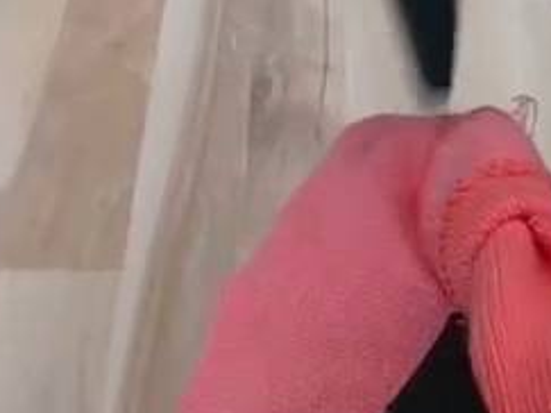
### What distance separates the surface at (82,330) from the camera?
approx. 29 cm

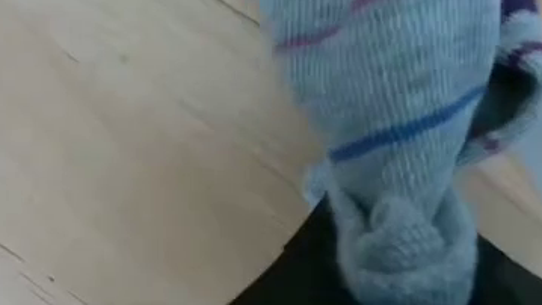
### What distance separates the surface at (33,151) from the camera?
approx. 13 cm

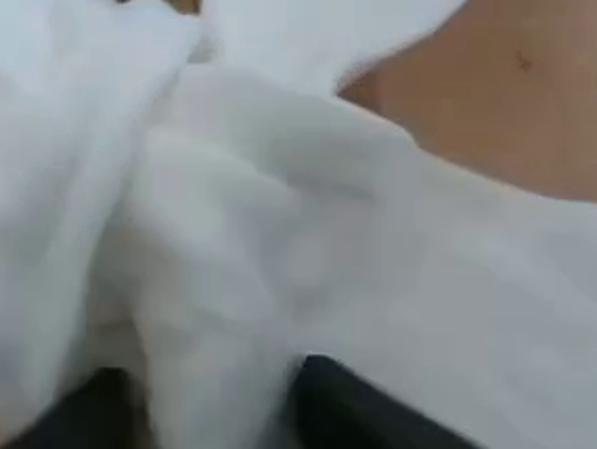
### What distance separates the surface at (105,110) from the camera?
approx. 10 cm

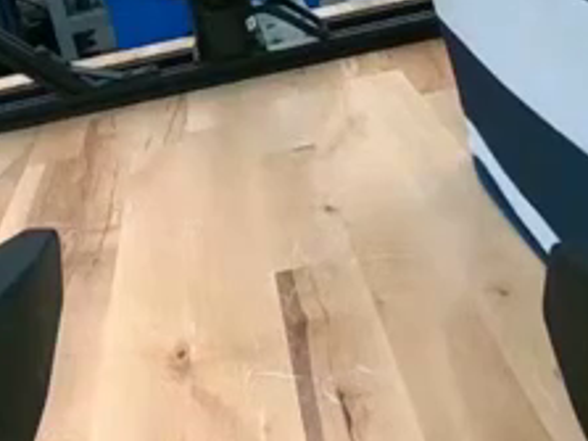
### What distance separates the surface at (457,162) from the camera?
approx. 54 cm

